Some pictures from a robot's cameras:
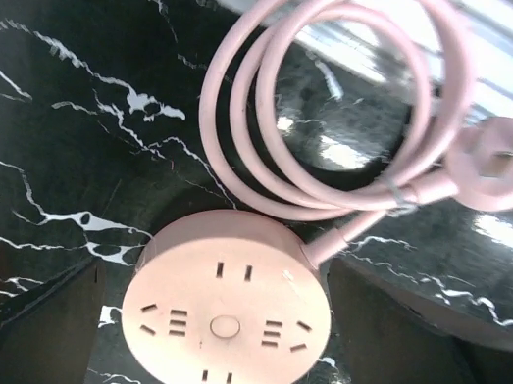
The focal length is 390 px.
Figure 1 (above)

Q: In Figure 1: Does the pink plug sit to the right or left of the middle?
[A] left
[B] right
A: B
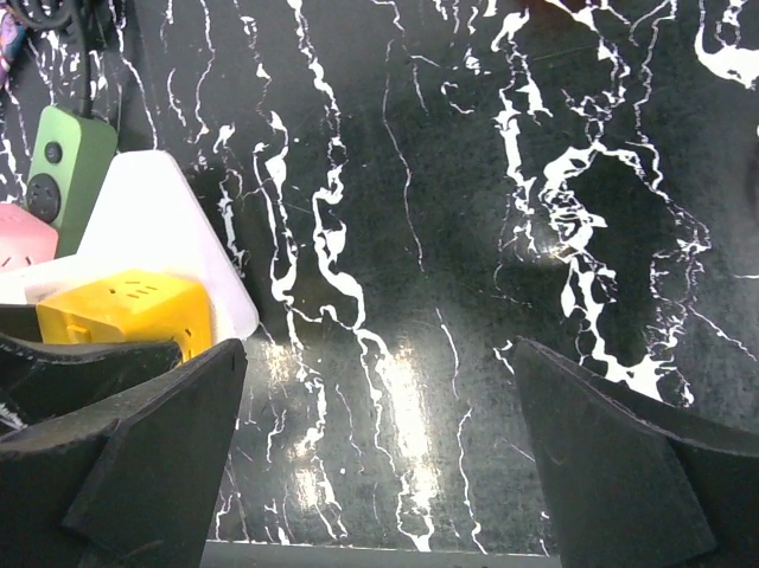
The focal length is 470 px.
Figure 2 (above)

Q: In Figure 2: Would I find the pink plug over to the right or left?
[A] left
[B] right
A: A
